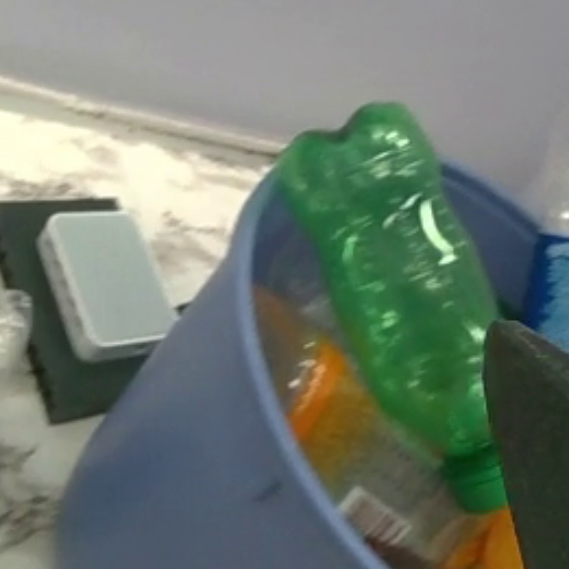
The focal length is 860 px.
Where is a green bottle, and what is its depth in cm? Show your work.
Location: (413, 297)
Opposite edges: (340, 128), (500, 506)
Size in pixels = √((500 − 340)² + (506 − 128)²) = 410 px
Actual size ≈ 15.6 cm
Depth = focal length × actual size ÷ size in pixels = 860 × 15.6 ÷ 410 = 32.7 cm
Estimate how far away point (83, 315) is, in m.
0.55
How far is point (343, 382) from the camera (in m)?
0.32
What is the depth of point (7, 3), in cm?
65.6
